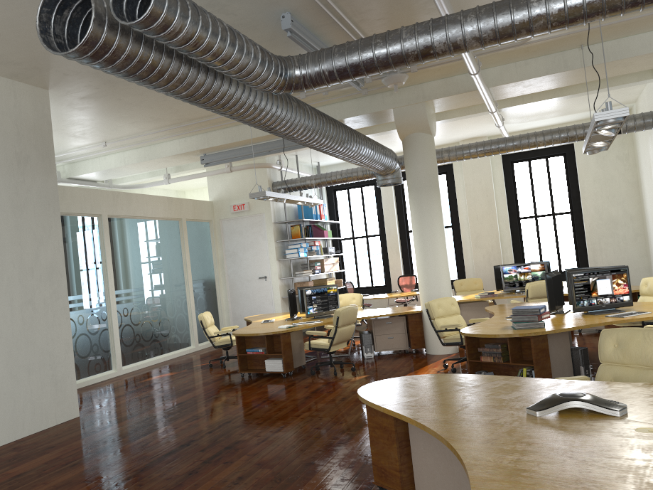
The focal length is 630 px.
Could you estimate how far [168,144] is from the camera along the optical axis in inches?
483

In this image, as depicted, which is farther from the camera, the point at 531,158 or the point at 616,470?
the point at 531,158

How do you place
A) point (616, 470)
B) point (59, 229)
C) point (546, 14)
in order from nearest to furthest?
point (616, 470)
point (546, 14)
point (59, 229)

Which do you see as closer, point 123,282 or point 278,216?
point 123,282

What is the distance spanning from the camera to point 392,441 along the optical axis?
4.57 meters

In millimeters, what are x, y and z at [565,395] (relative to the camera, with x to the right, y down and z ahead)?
(1343, 863, 3963)

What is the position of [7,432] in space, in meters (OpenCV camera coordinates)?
(-3.66, 2.19, 6.74)

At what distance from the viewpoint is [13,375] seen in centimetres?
692

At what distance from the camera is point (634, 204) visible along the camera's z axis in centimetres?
1630

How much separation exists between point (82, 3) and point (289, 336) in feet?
21.5

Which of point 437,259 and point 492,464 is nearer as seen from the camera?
point 492,464

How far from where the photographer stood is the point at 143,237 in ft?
41.4

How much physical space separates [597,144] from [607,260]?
8.16 m

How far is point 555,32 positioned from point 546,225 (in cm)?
1587

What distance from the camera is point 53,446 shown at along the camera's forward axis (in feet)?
21.2

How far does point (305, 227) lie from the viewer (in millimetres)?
15907

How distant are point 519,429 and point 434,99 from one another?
7.90 meters

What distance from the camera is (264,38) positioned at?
7513 mm

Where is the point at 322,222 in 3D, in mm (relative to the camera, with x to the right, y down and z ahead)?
(-120, -586, 17162)

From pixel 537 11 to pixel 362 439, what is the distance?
13.1ft

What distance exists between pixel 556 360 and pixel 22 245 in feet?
21.3

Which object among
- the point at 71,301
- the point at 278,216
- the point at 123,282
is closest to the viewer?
the point at 71,301

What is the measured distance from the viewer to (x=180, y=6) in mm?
4146
